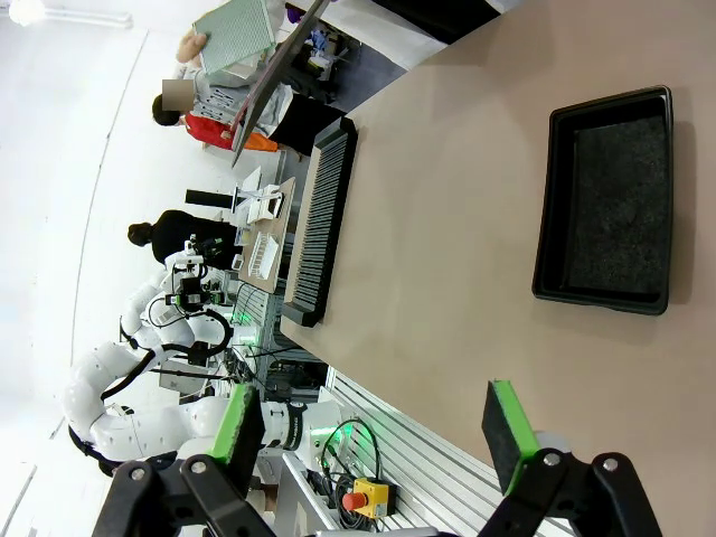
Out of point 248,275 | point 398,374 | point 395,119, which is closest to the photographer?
point 398,374

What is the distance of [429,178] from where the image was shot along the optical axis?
59.5cm

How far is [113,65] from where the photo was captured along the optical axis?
151.33 inches

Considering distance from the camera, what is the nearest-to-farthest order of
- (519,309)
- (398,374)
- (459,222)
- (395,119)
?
(519,309) < (459,222) < (398,374) < (395,119)

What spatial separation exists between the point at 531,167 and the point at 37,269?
533.8cm

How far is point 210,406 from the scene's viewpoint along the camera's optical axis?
859 millimetres

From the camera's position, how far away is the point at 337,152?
35.78 inches

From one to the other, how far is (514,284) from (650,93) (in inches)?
9.58

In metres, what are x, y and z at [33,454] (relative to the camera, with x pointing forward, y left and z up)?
(2.906, 3.454, -1.878)

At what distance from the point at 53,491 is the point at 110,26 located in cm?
533.1

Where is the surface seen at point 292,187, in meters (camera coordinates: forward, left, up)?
(1.982, 0.343, 0.453)

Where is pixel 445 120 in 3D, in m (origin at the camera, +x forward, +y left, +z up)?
(0.576, -0.132, 0.241)

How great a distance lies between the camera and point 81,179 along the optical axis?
3938mm

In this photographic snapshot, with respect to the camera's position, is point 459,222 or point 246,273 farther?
point 246,273

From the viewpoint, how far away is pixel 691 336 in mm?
226

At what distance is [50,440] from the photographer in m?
3.330

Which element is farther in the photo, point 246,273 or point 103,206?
point 103,206

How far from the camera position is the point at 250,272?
2444 millimetres

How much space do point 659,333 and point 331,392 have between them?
3.144ft

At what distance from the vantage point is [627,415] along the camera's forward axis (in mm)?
263

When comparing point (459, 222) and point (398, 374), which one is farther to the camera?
point (398, 374)

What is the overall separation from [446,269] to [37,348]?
17.907 feet

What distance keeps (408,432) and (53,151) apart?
511.6 centimetres
